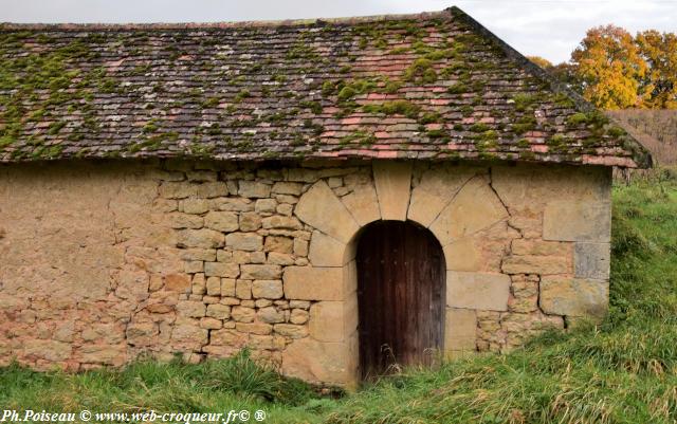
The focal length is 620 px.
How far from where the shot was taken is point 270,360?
6445 mm

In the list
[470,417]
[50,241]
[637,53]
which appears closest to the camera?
[470,417]

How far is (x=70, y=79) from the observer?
24.4ft

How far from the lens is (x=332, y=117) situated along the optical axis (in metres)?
6.27

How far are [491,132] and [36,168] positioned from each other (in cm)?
488

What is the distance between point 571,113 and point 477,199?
1.17 meters

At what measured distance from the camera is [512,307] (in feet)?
19.4

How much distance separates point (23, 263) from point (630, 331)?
630cm

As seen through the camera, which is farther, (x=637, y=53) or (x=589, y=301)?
(x=637, y=53)

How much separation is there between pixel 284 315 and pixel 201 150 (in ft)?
6.20

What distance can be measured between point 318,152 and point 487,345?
8.08 ft

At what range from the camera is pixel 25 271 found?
6.96m

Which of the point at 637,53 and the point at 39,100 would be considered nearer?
the point at 39,100

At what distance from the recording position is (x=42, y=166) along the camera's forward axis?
6.81 meters

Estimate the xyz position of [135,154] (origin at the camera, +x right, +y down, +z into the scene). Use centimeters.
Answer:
(-203, -57, 620)

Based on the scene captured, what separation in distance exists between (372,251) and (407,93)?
1.72m

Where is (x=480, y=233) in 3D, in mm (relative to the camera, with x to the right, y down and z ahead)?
(1368, 203, 5957)

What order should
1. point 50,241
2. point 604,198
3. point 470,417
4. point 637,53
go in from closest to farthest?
1. point 470,417
2. point 604,198
3. point 50,241
4. point 637,53

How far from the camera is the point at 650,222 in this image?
10555 millimetres

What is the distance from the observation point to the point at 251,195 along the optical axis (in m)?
6.45

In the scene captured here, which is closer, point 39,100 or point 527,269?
point 527,269

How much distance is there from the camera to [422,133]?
19.2 ft

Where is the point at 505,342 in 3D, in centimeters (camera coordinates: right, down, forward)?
(160, 125, 593)
